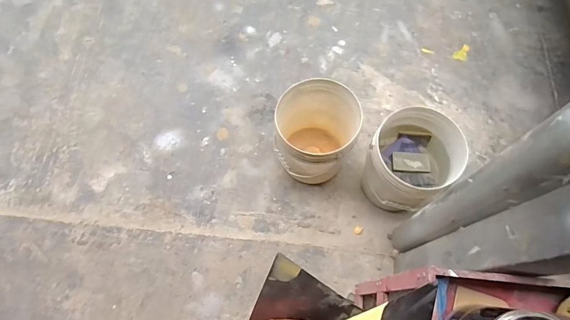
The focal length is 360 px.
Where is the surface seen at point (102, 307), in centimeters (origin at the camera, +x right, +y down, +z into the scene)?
(-67.8, 54.9, 133.2)

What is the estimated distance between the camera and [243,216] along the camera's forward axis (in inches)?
57.80

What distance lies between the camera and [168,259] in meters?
1.403

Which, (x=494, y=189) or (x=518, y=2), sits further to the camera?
(x=518, y=2)

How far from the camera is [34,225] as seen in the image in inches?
56.36

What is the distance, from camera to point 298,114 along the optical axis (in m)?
1.477

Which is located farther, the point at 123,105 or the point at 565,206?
the point at 123,105

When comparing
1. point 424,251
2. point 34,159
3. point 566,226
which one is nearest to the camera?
point 566,226

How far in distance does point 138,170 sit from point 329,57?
1015 millimetres

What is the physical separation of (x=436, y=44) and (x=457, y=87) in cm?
23.3

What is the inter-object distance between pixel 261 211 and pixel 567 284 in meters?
1.032

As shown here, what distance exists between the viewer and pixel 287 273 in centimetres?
26.9

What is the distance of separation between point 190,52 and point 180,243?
0.904 meters

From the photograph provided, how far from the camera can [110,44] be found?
1742mm

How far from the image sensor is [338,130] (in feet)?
4.897

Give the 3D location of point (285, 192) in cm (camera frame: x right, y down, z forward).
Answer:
(0.4, 13.6, 149.7)

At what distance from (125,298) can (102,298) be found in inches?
3.32

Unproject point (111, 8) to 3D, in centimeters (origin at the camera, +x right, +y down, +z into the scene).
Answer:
(-86.8, -75.6, 179.0)

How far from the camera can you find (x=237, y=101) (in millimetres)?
1644

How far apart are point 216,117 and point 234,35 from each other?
438 millimetres

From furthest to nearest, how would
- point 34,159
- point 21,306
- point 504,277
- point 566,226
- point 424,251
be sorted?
point 34,159
point 21,306
point 424,251
point 504,277
point 566,226

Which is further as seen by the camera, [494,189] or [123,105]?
[123,105]

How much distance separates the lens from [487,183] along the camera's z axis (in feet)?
2.372
